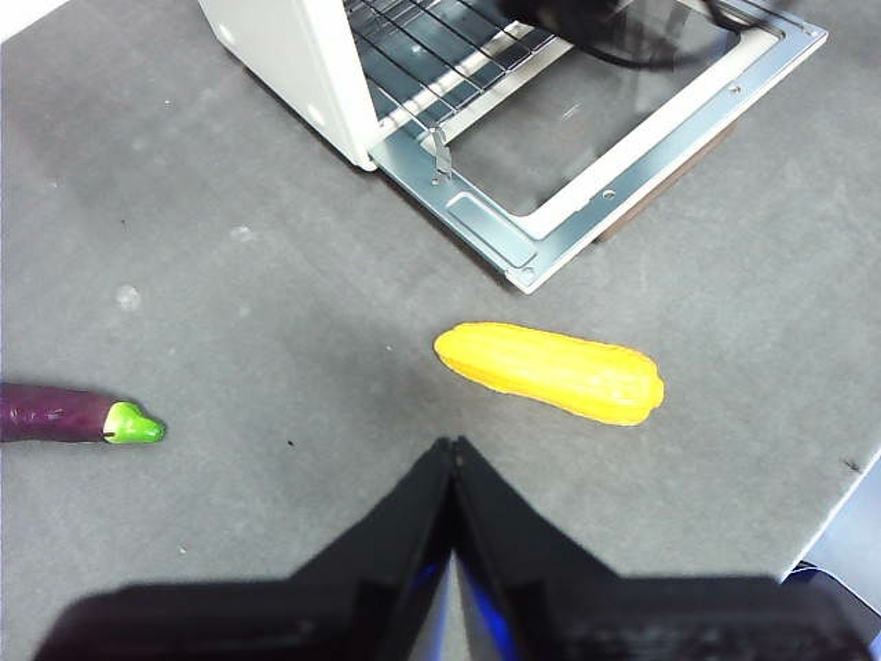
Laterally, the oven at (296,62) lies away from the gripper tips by 0.099 metres left.
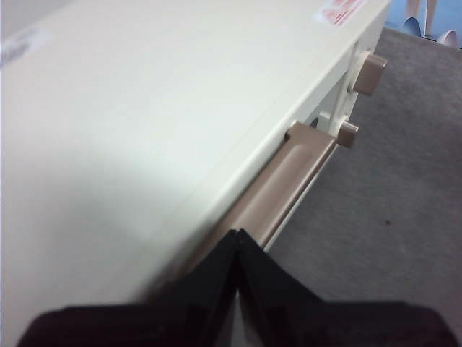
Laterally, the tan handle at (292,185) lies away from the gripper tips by 0.030 metres right.
